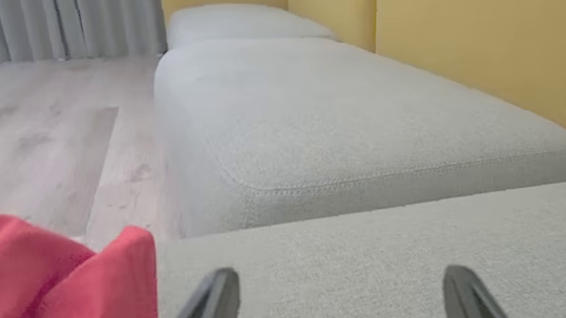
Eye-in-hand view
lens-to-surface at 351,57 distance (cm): 118.7
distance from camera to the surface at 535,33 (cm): 89.9
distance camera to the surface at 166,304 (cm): 31.1
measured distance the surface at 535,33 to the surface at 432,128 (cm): 35.3
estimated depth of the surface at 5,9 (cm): 332.6
